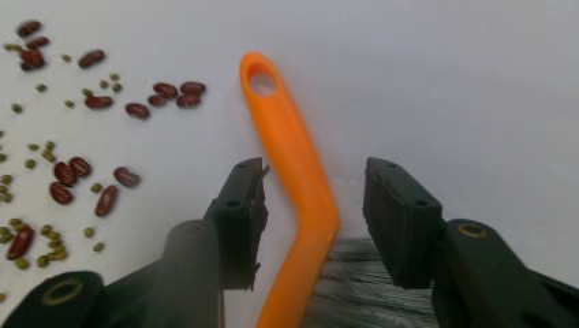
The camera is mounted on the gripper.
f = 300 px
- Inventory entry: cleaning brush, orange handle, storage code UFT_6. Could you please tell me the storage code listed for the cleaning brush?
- The storage code listed is UFT_6.
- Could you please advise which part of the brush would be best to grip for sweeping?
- Its orange handle
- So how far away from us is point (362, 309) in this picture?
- Maybe 0.13m.
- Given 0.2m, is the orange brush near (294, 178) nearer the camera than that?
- yep
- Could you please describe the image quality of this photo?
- The photo is a little soft and grainy, with fairly dim, even lighting.
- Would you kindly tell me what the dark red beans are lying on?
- A plain white surface
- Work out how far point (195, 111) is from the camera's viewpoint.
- 0.17m or so.
